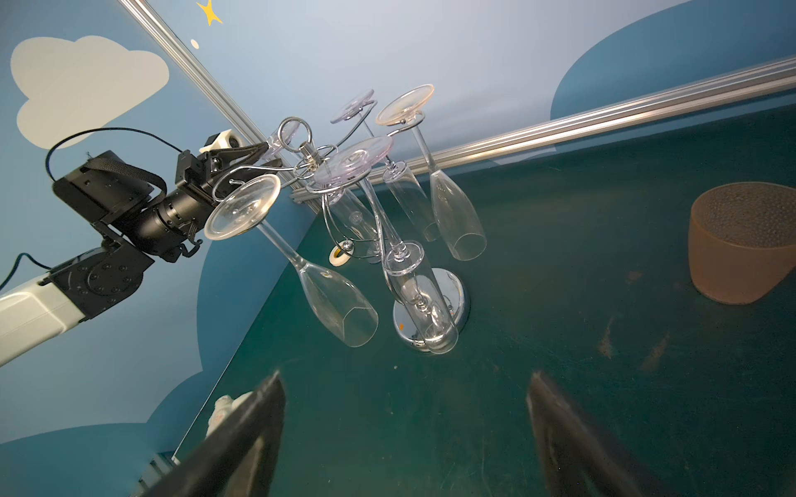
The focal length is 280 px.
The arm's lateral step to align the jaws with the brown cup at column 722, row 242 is 304 mm to the right.
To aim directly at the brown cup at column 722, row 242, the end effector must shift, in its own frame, down.
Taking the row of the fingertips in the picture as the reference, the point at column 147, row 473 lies below it.
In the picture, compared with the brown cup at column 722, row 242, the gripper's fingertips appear lower.
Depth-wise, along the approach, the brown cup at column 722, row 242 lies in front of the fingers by 161 mm.
